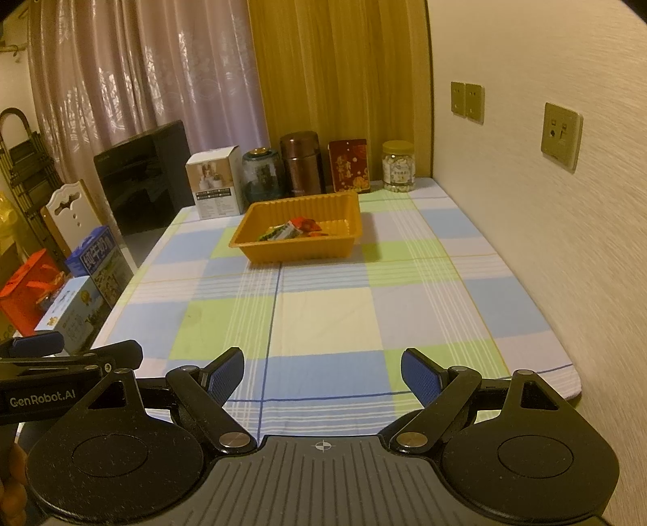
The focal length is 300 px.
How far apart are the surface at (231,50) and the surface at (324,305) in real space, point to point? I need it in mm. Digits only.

1568

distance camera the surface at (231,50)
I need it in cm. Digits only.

124.3

